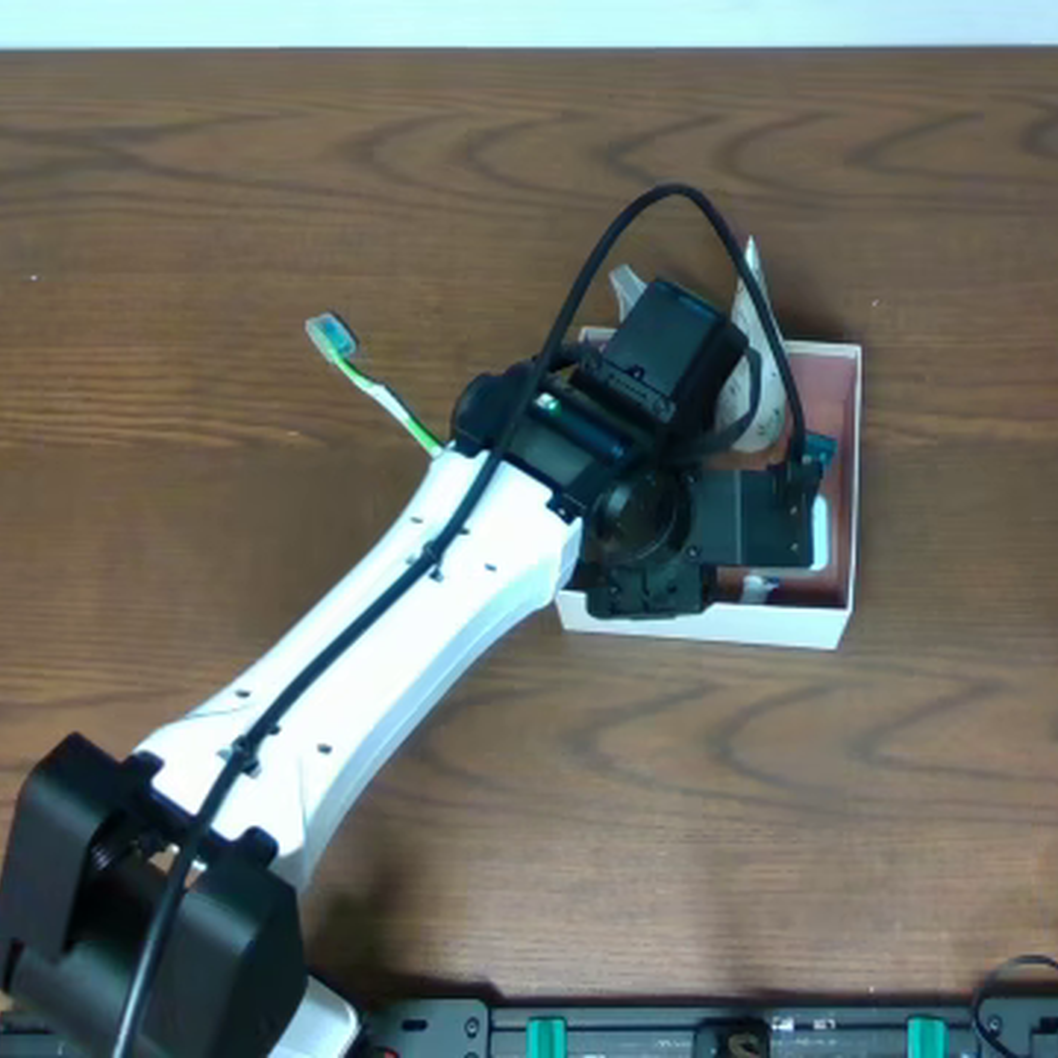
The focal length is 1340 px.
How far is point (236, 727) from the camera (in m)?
0.443
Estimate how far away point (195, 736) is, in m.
0.438
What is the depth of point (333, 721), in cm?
45.2
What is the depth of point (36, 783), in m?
0.420
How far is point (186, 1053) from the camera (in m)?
0.429
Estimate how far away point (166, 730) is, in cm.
43.8
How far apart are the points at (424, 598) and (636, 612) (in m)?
0.236
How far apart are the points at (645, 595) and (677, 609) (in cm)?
2.0
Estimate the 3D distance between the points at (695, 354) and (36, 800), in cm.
32.5
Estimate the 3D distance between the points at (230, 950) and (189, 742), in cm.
7.0
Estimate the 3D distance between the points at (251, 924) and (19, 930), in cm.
9.9
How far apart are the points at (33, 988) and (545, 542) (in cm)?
23.3
